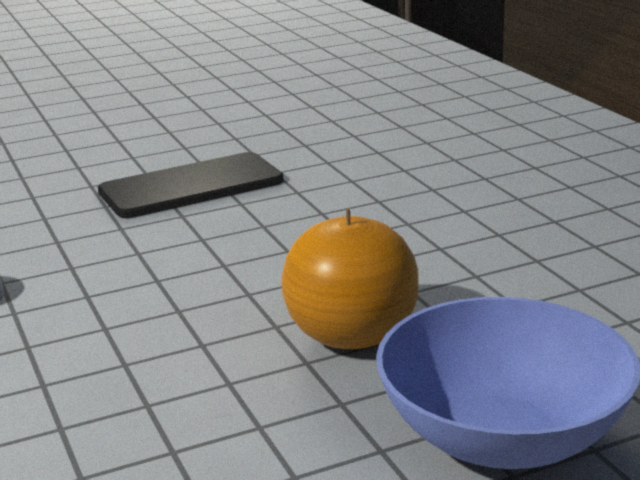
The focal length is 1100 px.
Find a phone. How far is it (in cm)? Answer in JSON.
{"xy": [188, 184], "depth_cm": 90.1}
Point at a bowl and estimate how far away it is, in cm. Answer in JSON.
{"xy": [507, 379], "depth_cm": 61.8}
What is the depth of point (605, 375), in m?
0.584
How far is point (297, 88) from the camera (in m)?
1.155
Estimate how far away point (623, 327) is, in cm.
68.1
